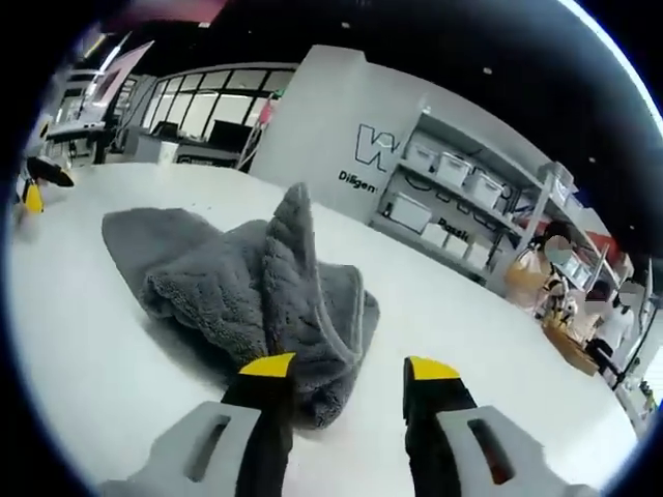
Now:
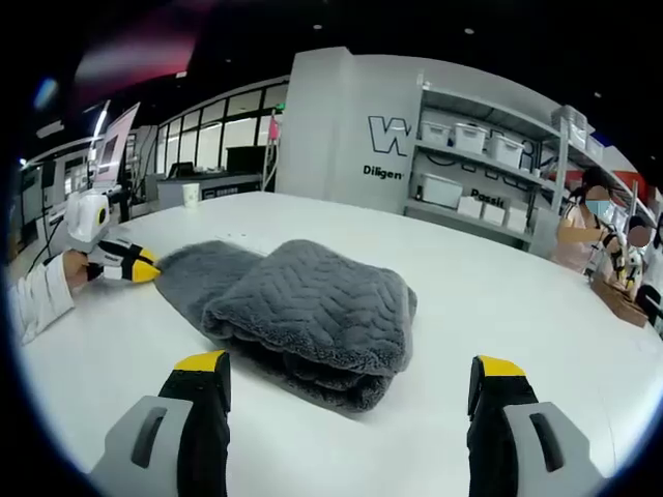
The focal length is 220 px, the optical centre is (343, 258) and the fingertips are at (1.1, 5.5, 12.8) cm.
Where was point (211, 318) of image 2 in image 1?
[152, 289]
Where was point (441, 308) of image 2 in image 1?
[401, 325]
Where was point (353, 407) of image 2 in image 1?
[306, 423]
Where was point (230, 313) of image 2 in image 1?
[173, 291]
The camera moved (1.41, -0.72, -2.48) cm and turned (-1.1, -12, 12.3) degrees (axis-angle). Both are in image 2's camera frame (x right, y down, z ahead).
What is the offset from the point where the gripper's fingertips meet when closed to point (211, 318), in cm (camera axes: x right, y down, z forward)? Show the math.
In image 1: (152, 289)
Lens distortion: too large to triangulate
Estimated depth ~ 15.6 cm
Right of the camera ~ -11.1 cm
Down from the camera ~ 5.1 cm
From the fingertips = (right, down, depth) - fingertips = (-11.1, 5.1, 15.6) - (1.1, 5.5, 12.8) = (-12.2, -0.4, 2.8) cm
If I closed now, would that point be between the fingertips? no
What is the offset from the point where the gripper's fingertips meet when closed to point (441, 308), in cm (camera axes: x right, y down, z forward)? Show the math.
In image 1: (401, 325)
Lens distortion: too large to triangulate
Estimated depth ~ 28.7 cm
Right of the camera ~ 14.1 cm
Down from the camera ~ 7.2 cm
From the fingertips = (right, down, depth) - fingertips = (14.1, 7.2, 28.7) - (1.1, 5.5, 12.8) = (13.0, 1.7, 15.9) cm
If I closed now, would that point be between the fingertips? no
